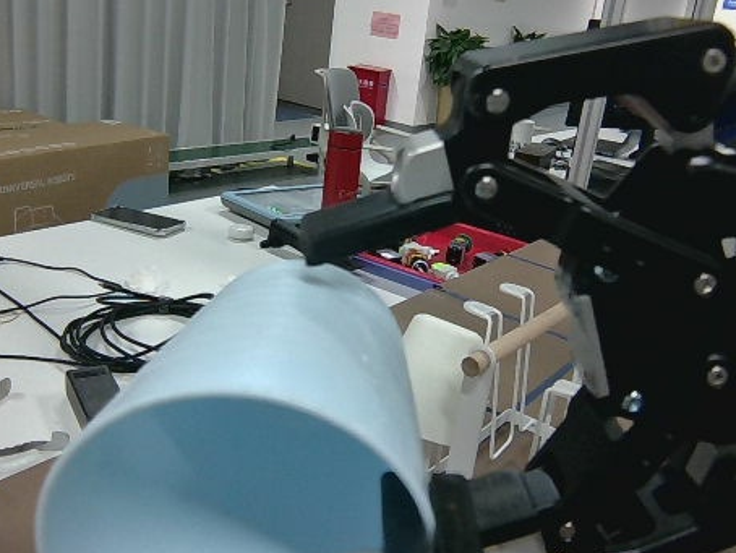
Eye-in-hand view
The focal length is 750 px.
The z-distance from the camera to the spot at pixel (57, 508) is 14.9 cm.
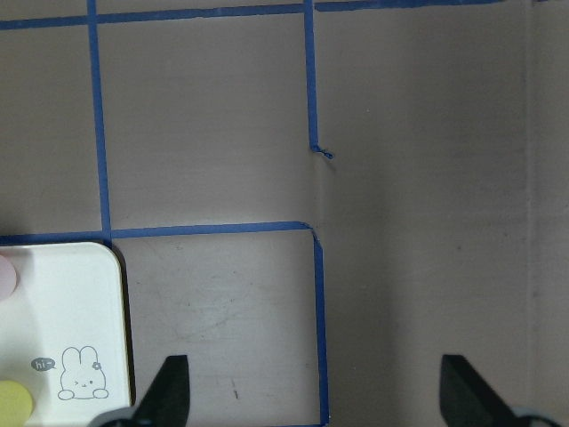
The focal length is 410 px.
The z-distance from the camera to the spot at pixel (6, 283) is 45.4 cm.
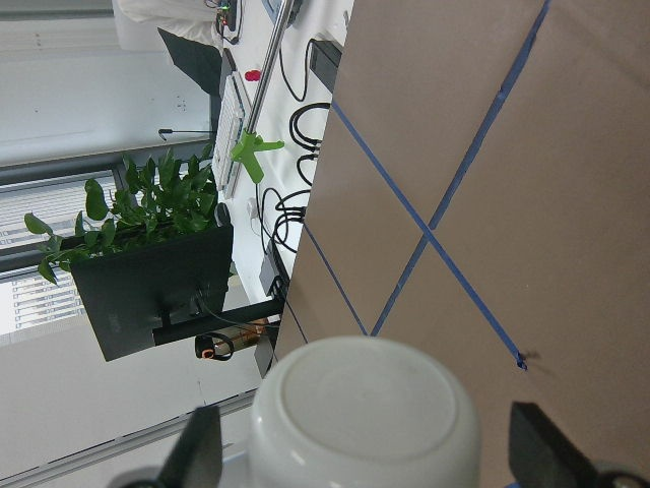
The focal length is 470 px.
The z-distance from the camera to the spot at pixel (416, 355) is 14.3 cm.
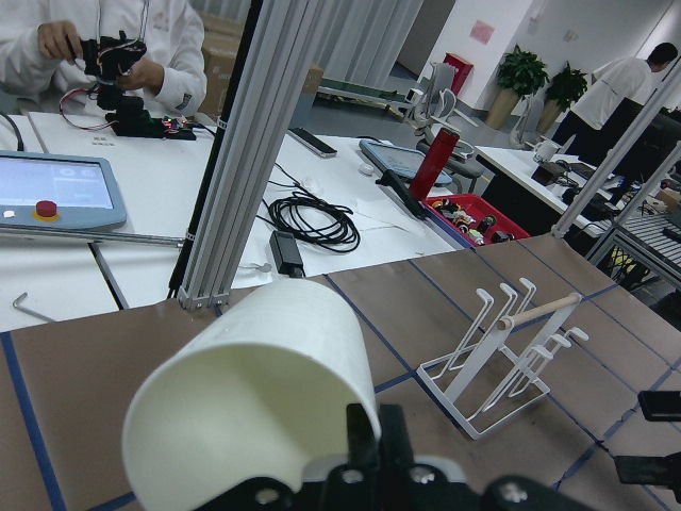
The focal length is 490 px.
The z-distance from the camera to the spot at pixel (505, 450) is 71.0 cm.
